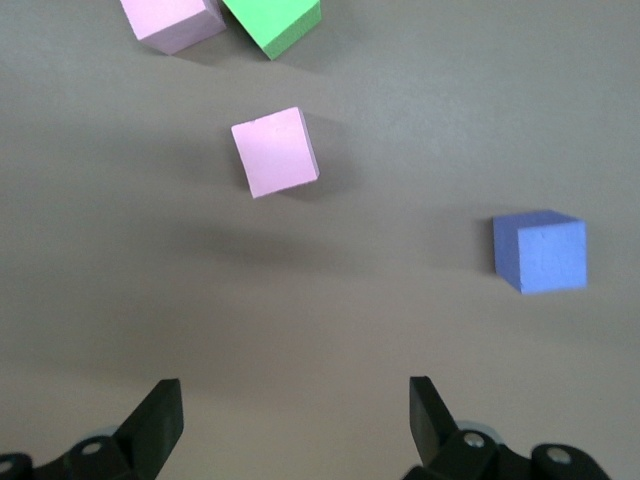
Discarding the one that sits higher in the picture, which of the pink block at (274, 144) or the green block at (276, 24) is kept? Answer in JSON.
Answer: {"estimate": "the pink block"}
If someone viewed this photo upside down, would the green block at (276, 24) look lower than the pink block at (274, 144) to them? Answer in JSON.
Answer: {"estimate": "yes"}
